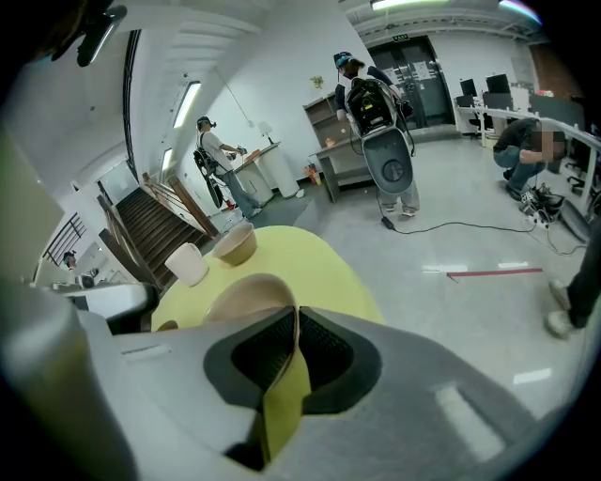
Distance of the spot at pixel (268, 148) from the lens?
~159.3 centimetres.

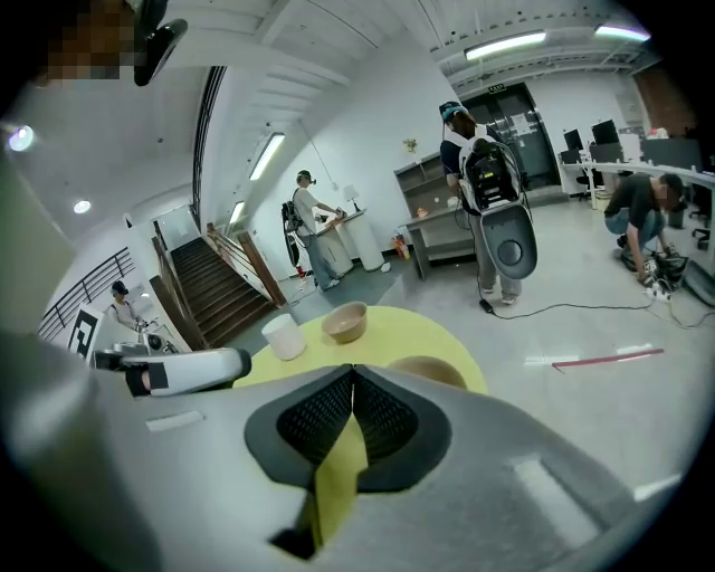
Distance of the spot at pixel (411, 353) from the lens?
~26.9 centimetres.

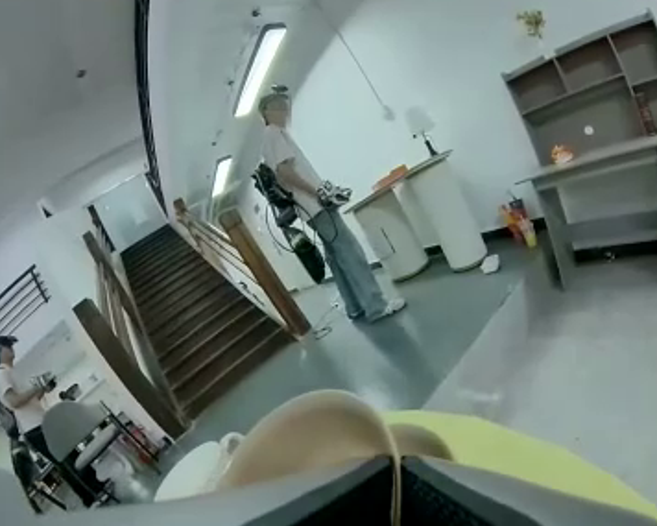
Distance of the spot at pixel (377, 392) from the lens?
~104.1 centimetres.

